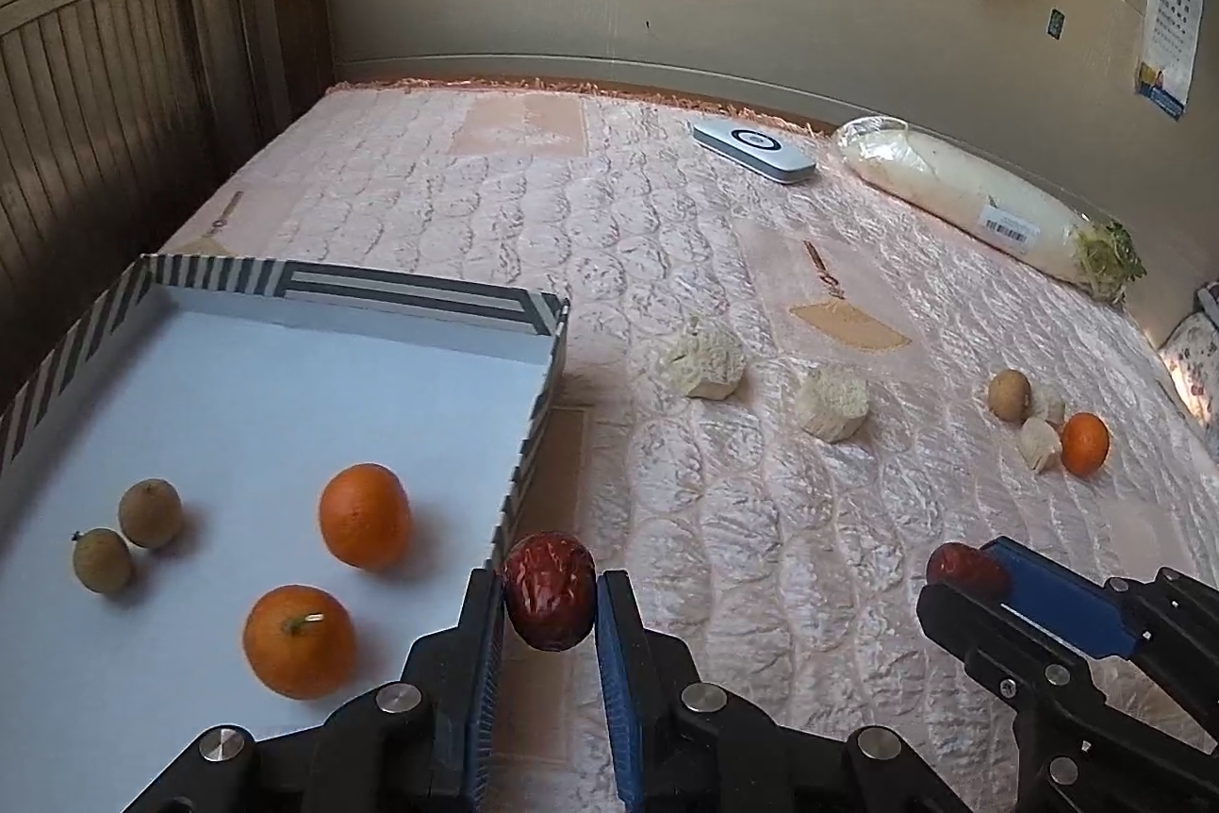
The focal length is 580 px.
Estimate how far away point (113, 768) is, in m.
0.126
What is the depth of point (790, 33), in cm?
55.2
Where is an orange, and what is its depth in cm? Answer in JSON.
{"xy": [298, 629], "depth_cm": 13.6}
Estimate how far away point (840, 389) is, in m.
0.222
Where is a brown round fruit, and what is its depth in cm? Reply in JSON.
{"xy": [99, 553], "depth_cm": 15.2}
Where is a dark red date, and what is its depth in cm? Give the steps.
Pixel: (550, 570)
Edges: (549, 532), (549, 651)
Size in the image = 651 - 532 = 119 px
Real size ≈ 2.5 cm
Distance = focal length * real size / size in the image = 580 * 2.5 / 119 = 12.2 cm
